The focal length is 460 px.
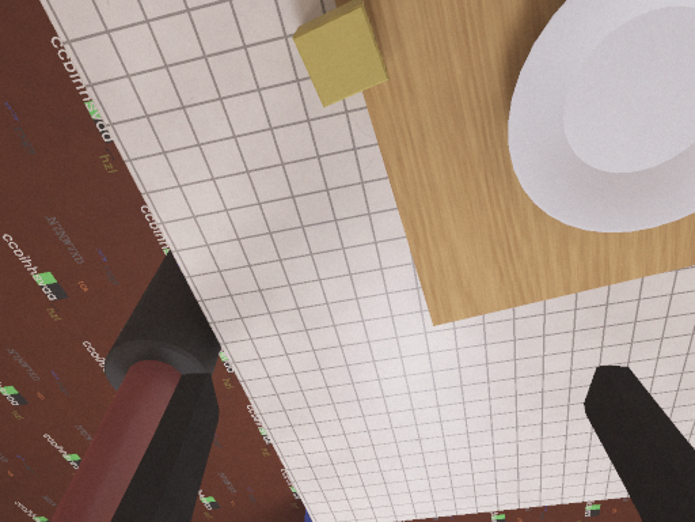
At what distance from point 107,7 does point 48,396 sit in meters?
1.66

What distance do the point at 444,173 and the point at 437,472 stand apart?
363mm

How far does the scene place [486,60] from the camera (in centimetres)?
27.5

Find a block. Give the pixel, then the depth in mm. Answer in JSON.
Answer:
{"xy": [341, 52], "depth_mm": 237}

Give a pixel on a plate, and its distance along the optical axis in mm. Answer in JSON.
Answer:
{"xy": [608, 114], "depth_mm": 288}

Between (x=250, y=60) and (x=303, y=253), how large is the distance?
0.14 meters

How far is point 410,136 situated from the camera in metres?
0.30

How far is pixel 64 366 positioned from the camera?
1.47m

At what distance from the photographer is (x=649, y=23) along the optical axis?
259mm

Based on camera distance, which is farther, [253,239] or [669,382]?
[669,382]

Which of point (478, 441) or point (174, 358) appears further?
point (478, 441)

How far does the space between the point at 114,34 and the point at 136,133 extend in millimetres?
59

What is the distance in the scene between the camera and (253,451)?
67.71 inches

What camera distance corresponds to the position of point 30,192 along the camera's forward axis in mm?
1121

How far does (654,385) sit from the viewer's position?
436 mm

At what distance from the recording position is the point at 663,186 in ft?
1.01

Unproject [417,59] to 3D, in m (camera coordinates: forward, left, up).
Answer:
(0.274, -0.041, 0.119)

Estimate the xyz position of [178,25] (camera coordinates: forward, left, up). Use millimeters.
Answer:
(266, 97, 135)
